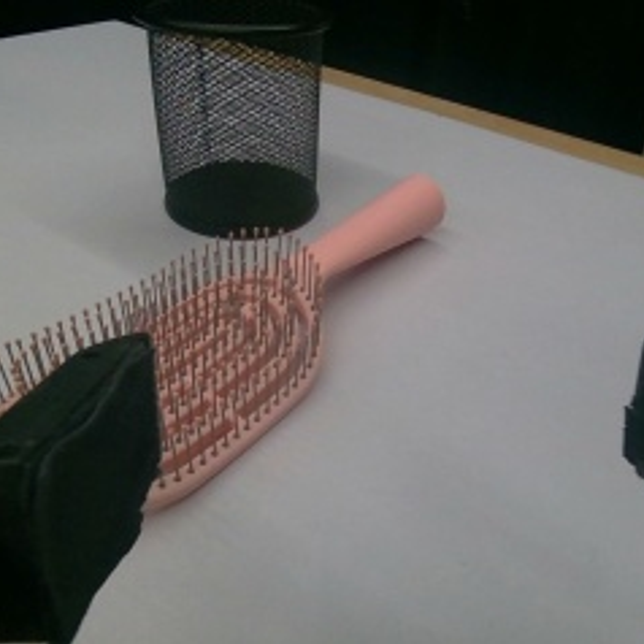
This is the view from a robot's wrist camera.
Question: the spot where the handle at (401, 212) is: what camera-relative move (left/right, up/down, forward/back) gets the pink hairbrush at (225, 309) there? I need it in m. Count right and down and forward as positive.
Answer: (0.075, -0.048, 0.045)

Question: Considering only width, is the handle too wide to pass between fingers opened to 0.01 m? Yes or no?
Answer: Yes.

